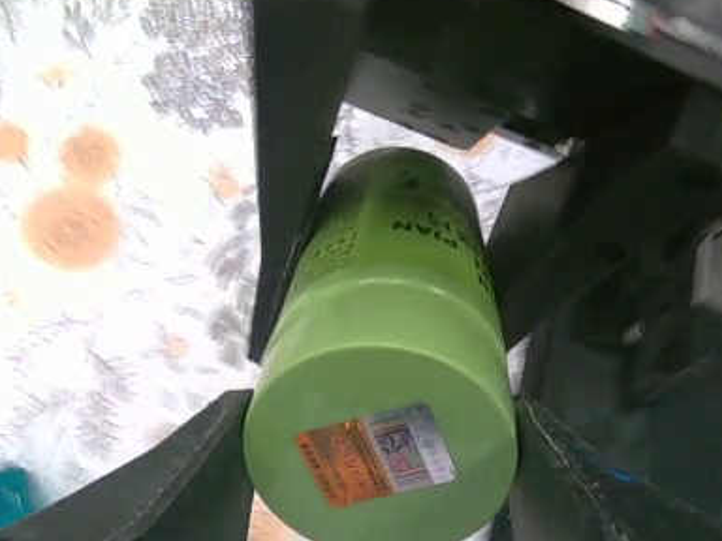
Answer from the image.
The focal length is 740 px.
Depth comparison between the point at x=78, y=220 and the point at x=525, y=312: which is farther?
point at x=78, y=220
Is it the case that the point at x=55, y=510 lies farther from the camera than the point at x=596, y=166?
no
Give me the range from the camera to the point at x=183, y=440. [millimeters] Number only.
114
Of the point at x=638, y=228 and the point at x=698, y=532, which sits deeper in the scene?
point at x=638, y=228
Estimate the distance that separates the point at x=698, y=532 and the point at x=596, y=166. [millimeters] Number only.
97
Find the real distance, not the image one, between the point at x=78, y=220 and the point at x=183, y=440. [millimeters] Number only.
276
